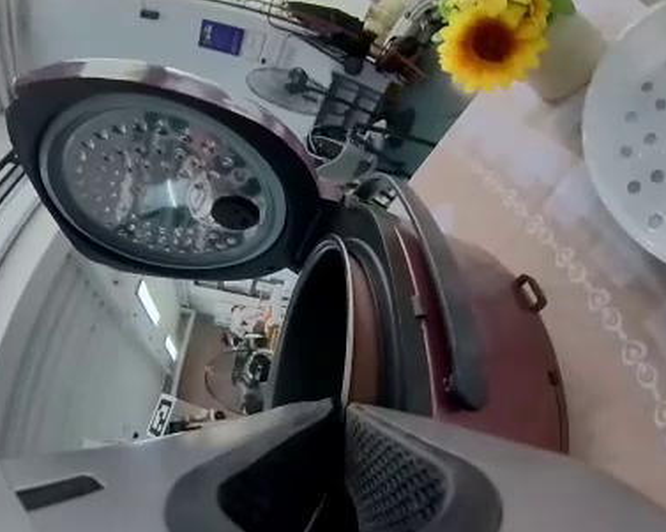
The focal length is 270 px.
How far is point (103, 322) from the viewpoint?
2551 millimetres

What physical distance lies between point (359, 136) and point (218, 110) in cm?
150.9

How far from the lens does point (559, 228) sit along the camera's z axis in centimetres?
20.0

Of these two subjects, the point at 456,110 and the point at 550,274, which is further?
the point at 456,110

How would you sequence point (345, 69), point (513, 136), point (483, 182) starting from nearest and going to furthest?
point (513, 136), point (483, 182), point (345, 69)

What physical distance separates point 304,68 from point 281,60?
0.24m

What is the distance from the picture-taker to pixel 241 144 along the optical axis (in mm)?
173

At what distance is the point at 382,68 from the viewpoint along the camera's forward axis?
7.153 feet

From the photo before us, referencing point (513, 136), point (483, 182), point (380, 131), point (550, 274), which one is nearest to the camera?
point (550, 274)

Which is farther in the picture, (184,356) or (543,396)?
(184,356)

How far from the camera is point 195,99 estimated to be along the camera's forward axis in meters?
0.14

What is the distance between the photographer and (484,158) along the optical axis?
30.9cm

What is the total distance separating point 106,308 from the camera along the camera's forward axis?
2.59 meters

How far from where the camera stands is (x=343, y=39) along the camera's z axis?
1.97 metres

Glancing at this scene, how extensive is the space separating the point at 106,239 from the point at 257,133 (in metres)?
0.23

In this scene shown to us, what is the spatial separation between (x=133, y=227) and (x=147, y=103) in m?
0.17

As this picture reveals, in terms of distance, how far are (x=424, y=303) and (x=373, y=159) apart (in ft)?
5.11

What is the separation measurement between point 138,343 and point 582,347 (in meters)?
5.01

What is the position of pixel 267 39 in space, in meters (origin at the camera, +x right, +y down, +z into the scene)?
(-0.653, -2.212, 2.152)

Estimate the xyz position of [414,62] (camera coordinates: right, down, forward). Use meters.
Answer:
(0.713, -1.842, 2.031)

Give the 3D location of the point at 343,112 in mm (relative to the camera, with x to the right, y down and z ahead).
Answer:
(101, -1618, 2603)

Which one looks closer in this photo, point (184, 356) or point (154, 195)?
point (154, 195)

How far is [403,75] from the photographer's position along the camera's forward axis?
2.30 m
